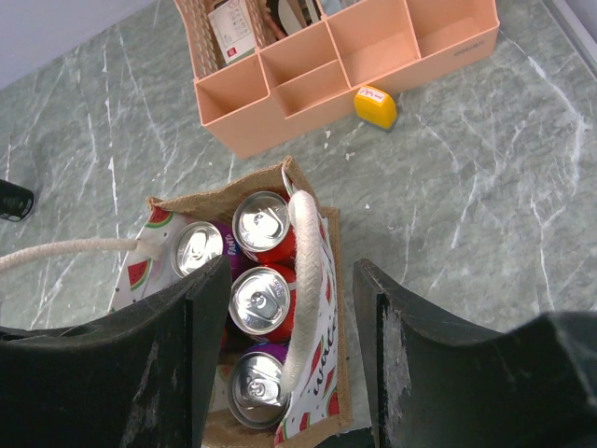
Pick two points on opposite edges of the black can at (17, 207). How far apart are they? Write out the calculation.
Real span ≈ 5.6 cm
Edge pixels: (17, 185), (17, 220)
Span in the image = 220 - 185 = 35 px
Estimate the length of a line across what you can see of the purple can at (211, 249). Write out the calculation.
Real span ≈ 6.5 cm
Edge pixels: (173, 247), (242, 251)
Span in the image = √((242 - 173)² + (251 - 247)²) = 69 px
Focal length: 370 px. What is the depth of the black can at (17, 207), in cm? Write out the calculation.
Depth = focal length · real span / span in the image = 370 · 5.6 / 35 = 59.2 cm
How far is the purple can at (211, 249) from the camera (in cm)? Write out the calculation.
Depth = focal length · real span / span in the image = 370 · 6.5 / 69 = 34.9 cm
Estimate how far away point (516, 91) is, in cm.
38.8
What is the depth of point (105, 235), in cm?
51.9
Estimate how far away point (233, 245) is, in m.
0.32
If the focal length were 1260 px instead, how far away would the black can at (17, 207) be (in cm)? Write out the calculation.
Depth = focal length · real span / span in the image = 1260 · 5.6 / 35 = 201.6 cm
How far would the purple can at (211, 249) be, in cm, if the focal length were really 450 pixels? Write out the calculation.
Depth = focal length · real span / span in the image = 450 · 6.5 / 69 = 42.4 cm
